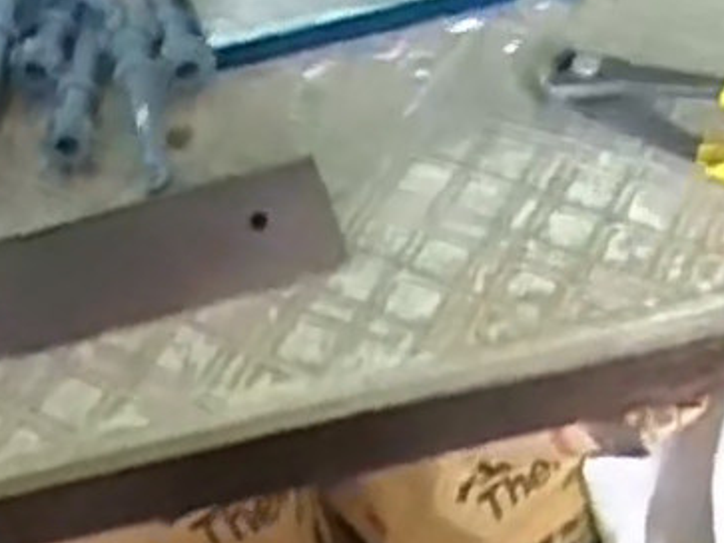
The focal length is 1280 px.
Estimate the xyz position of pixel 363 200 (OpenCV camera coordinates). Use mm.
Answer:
(1, -23, 425)

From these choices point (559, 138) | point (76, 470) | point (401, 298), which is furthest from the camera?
point (559, 138)

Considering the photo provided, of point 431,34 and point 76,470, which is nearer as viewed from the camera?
point 76,470

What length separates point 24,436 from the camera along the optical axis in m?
0.359

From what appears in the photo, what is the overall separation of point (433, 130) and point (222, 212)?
0.298ft

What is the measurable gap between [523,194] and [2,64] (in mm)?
186

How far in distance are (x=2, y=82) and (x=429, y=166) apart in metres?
0.151

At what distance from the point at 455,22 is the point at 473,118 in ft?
0.174

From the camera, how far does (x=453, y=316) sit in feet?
1.278

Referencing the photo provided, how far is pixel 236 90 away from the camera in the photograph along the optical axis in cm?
45.5

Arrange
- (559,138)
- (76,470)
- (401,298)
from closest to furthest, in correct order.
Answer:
(76,470)
(401,298)
(559,138)

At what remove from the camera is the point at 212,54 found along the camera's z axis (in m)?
0.454

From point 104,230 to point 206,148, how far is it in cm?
6.1

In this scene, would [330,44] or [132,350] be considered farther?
[330,44]

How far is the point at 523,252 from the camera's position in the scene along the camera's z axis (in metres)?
0.406

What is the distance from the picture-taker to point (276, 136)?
1.456ft

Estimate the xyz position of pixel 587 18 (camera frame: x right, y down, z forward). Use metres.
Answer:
(0.084, -0.094, 0.482)

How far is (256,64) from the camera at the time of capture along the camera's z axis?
0.464m

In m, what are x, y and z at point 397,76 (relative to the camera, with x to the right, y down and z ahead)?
(0.013, -0.071, 0.466)

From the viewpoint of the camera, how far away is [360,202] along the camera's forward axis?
424mm

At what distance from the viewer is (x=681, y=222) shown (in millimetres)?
415

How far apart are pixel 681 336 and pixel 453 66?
0.132 m

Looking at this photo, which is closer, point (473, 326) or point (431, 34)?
point (473, 326)
